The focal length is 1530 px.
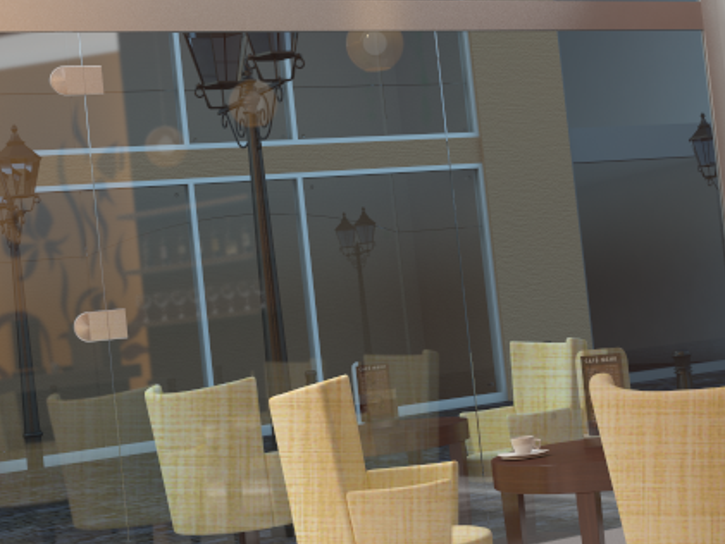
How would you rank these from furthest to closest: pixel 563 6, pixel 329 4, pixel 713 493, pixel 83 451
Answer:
pixel 563 6, pixel 329 4, pixel 83 451, pixel 713 493

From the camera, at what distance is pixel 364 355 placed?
6.74 metres

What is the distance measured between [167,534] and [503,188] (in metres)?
2.19

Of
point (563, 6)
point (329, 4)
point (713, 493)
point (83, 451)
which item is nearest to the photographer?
point (713, 493)

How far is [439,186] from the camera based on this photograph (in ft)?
22.8

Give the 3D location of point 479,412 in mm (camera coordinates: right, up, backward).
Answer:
(535, -639, -6954)

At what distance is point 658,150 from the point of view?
7478 millimetres

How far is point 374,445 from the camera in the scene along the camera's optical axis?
673cm

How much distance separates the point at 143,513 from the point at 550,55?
2.85 m

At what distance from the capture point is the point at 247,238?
656 centimetres

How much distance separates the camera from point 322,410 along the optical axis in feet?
15.6

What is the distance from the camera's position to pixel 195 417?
21.0 ft

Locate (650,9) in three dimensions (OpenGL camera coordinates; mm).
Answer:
(1434, 1313, -7515)

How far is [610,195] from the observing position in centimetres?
734

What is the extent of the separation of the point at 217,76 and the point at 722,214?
270 centimetres

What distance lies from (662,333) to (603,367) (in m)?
2.28

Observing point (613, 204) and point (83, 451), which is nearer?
point (83, 451)

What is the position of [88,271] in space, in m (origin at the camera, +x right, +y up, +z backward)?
(-1.10, 0.01, -6.27)

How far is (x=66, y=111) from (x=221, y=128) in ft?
2.14

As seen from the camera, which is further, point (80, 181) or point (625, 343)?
point (625, 343)

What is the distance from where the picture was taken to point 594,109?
7.34 meters

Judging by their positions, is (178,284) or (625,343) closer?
(178,284)

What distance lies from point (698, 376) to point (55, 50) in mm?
3432
